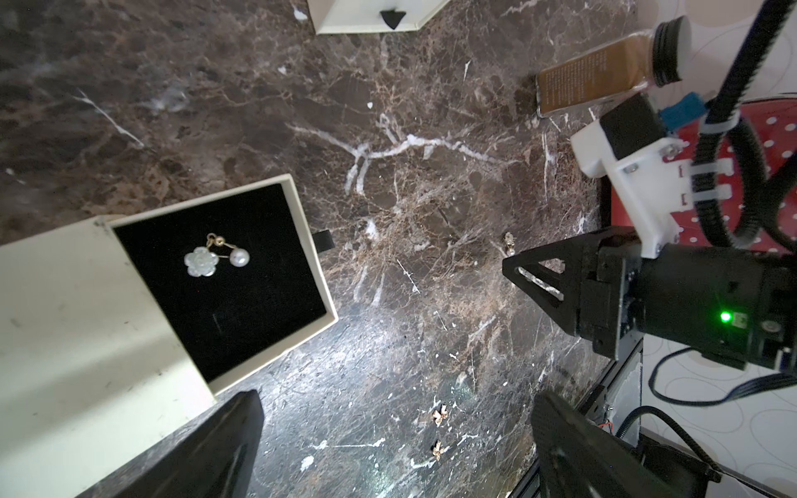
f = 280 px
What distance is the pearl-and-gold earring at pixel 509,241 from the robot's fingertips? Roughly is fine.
233 millimeters
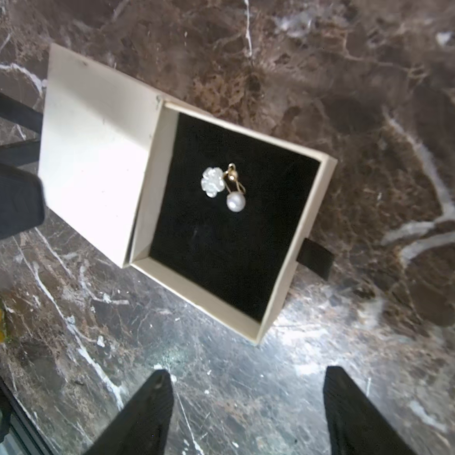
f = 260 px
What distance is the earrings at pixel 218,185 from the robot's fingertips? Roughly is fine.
75 millimeters
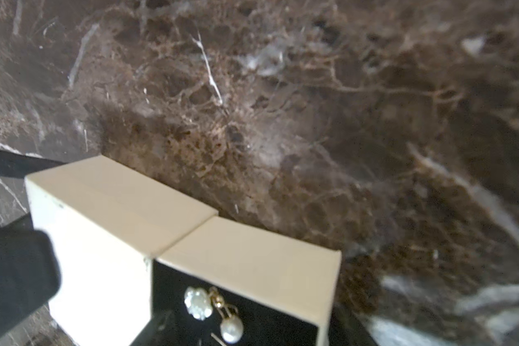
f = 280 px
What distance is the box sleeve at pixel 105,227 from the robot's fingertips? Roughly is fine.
61 millimeters
